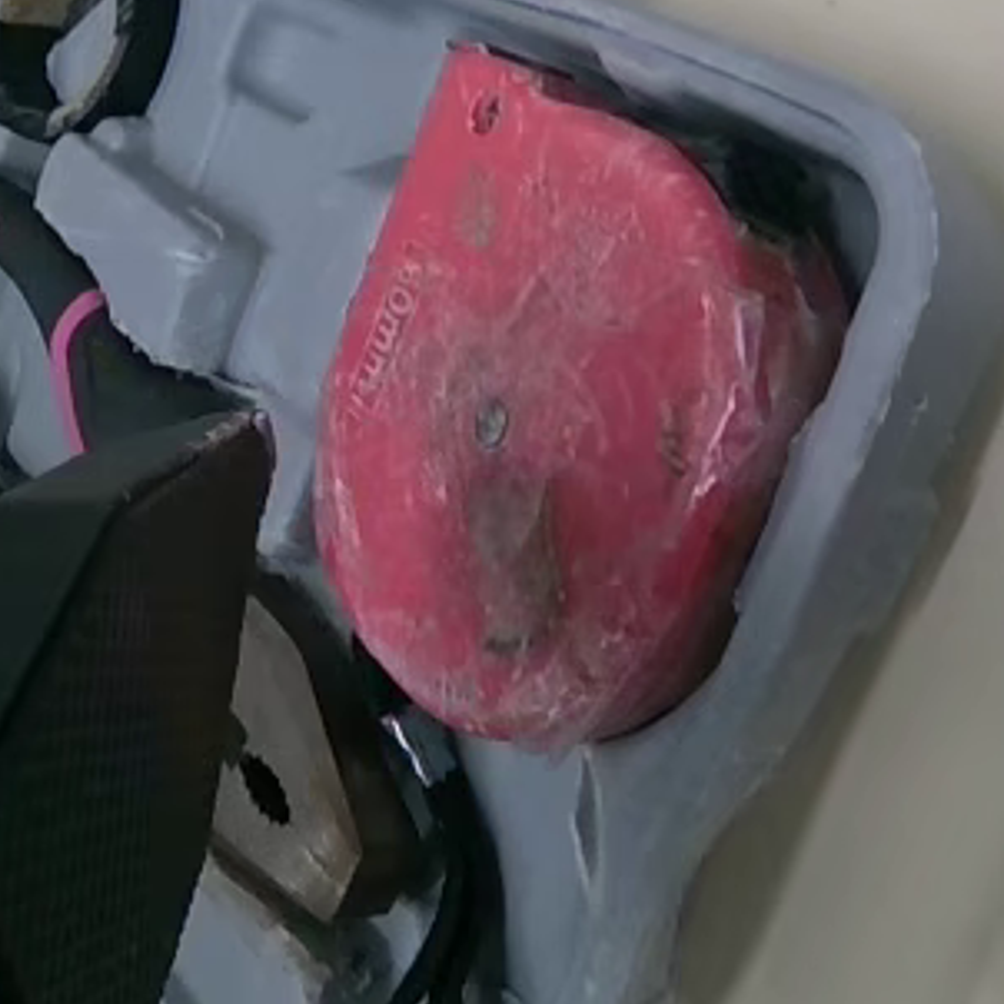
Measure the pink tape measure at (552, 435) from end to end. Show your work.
Physical span ≈ 5.4 cm
Endpoints: (443, 718), (673, 126)
Span in the image = sqrt((673 - 443)^2 + (718 - 126)^2) = 635 px
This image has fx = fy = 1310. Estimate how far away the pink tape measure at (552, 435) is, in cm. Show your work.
Depth = focal length * physical span / span in the image = 1310 * 5.4 / 635 = 11.1 cm
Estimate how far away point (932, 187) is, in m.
0.090
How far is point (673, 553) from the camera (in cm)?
9.6
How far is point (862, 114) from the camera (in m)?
0.095
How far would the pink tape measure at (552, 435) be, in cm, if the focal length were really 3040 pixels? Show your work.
Depth = focal length * physical span / span in the image = 3040 * 5.4 / 635 = 25.9 cm
